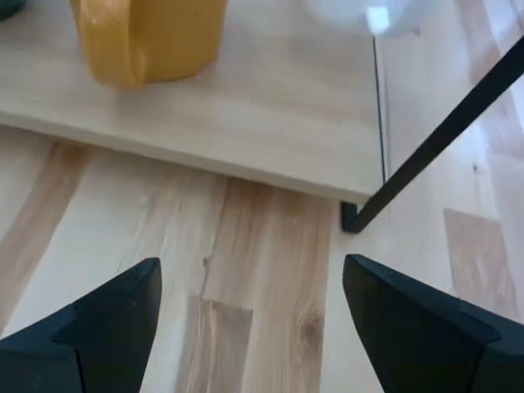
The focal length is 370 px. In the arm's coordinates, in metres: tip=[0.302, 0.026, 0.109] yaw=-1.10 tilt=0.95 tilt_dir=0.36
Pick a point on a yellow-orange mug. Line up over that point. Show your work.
Yellow-orange mug: at (151, 40)
Where the gripper would land: (206, 357)
Gap right in the picture ≈ -0.044 m
Gap up in the picture ≈ 0.149 m
Picture right, in the arm's axes = (cos(yaw), sin(yaw)) = (cos(-1.10), sin(-1.10)) = (0.454, -0.891)
Picture up, in the arm's axes = (-sin(yaw), cos(yaw)) = (0.891, 0.454)
Move = gap right * picture right + gap up * picture up = -0.044 * (0.454, -0.891) + 0.149 * (0.891, 0.454) = (0.113, 0.107) m
New position = tip + move = (0.302, 0.026) + (0.113, 0.107) = (0.415, 0.133) m
Length of the move = sqrt(0.113^2 + 0.107^2) = 0.156 m
Lined up before moving (within 0.02 m)? 0.156 >= 0.02, so no
